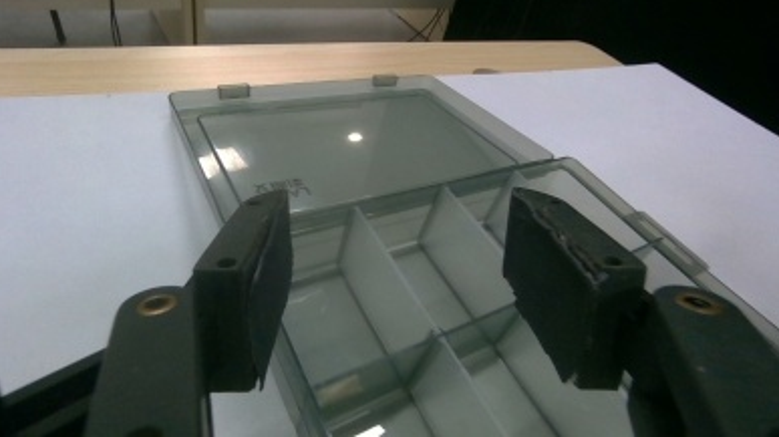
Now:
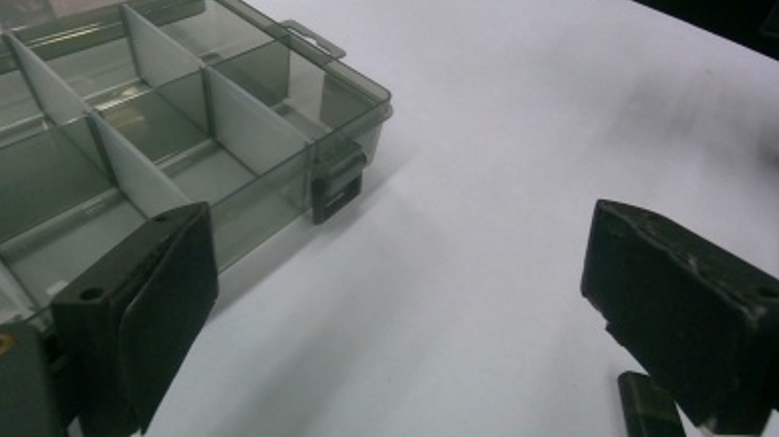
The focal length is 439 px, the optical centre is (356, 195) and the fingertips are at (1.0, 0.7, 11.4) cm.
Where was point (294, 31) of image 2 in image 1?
[651, 226]
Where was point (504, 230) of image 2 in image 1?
out of view
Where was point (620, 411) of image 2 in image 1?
out of view
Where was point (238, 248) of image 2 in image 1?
out of view
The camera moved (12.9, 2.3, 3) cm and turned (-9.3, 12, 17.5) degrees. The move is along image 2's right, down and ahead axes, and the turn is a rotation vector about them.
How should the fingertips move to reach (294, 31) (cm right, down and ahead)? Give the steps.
Match in image 1: (651, 226)
Lens distortion: small
Corrected for the turn = (651, 226) rotated by (9.3, -12, -17.5) degrees = (523, 87)
Parallax in x = 523 - 294 = 229 px
Pixels from centre = 523 - 356 = 167 px
Depth = (focal length * move right - pixels from centre * move ahead) / parallax = (439 * 12.9 - 167 * 3) / 229 = (5663.1 - 501) / 229 = 5162.1 / 229 = 22.5 cm
Right of the camera = (x - centre x) * depth / focal length = (294 - 356) * 22.5 / 439 = -3.2 cm
Down from the camera = (y - centre y) * depth / focal length = (31 - 195) * 22.5 / 439 = -8.4 cm
Offset = (right, down, depth) - fingertips = (-3.2, -8.4, 22.5) - (1.0, 0.7, 11.4) = (-4.2, -9.1, 11.1) cm
Would closing now pinch that exact spot? no
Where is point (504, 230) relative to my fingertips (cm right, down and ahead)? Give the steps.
Match in image 1: out of view, so can't triangulate
Depth by eye ~ 20.6 cm
Right of the camera = (x - centre x) * depth / focal length = (504 - 356) * 20.6 / 439 = 6.9 cm
Down from the camera = (y - centre y) * depth / focal length = (230 - 195) * 20.6 / 439 = 1.6 cm
Offset = (right, down, depth) - fingertips = (6.9, 1.6, 20.6) - (1.0, 0.7, 11.4) = (5.9, 0.9, 9.2) cm
Would closing now pinch that exact spot? no
